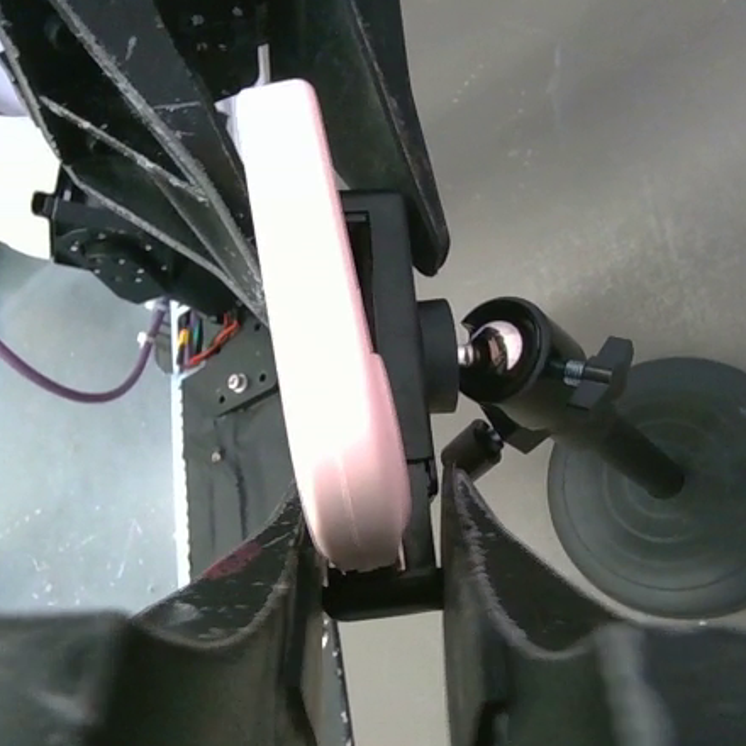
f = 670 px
How far apart are the jaw tips and the clamp seen at (385, 584) in cm? A rough figure will do. Answer: Something like 3 cm.
How far is the phone seen at (326, 355) from the end effector fingertips in cm? A rough figure will do. Answer: 7 cm.
